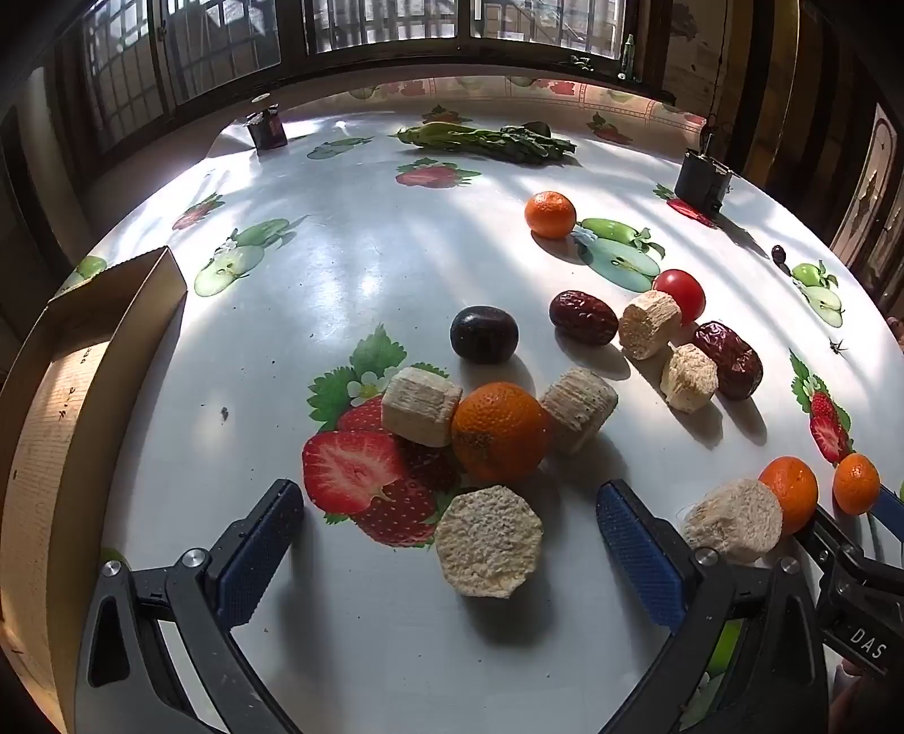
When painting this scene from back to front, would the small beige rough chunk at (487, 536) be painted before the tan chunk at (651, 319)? no
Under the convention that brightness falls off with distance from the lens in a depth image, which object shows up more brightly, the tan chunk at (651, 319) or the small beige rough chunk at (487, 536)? the small beige rough chunk
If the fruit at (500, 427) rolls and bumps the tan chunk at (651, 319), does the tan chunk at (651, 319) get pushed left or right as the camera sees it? right
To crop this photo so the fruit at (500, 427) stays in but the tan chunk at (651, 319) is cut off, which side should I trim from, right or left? right
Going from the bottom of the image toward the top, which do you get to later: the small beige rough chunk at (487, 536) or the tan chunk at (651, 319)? the tan chunk
